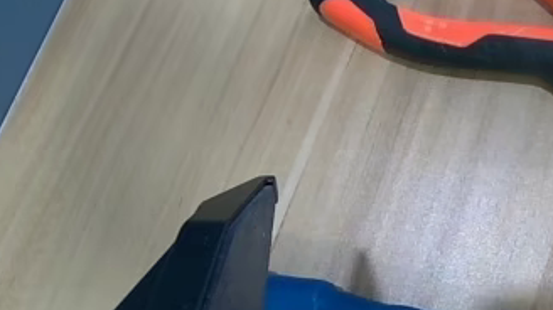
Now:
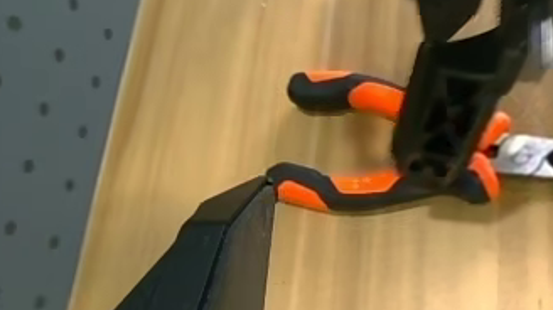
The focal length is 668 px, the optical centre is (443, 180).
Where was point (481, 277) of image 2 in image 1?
[547, 191]
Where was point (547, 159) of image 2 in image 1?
out of view
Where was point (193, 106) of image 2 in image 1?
out of view
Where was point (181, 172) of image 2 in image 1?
out of view
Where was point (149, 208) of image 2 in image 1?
out of view
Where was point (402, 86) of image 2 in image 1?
out of view
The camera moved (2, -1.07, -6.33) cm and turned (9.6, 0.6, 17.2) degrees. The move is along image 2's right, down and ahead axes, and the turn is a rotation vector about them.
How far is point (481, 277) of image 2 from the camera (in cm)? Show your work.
Same point in image 1: (547, 191)
Lens distortion: small
Without the rotation = (547, 191) rotated by (-9.6, -0.6, -17.2) degrees = (557, 272)
Shift in x = 557 - 481 = 76 px
Pixels from centre = 557 - 443 = 114 px
Depth = (focal length · move right - pixels from centre · move ahead) / shift = (668 · 2 - 114 · (-6.33)) / 76 = (1336 - (-721.62)) / 76 = 2057.62 / 76 = 27.1 cm
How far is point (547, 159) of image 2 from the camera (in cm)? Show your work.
Same point in image 1: out of view, so can't triangulate
Estimated depth ≈ 26.5 cm
